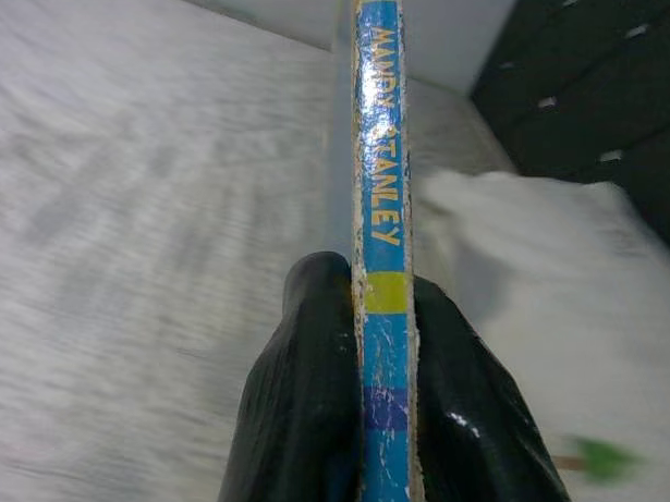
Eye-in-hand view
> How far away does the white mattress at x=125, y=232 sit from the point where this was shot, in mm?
Approx. 502 millimeters
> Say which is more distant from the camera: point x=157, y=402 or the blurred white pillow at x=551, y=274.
The blurred white pillow at x=551, y=274
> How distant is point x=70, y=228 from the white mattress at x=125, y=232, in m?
Approx. 0.055 meters
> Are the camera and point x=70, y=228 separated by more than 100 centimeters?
No
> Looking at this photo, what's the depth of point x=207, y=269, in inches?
Approx. 19.7 inches
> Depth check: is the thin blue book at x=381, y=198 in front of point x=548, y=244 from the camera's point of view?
Yes
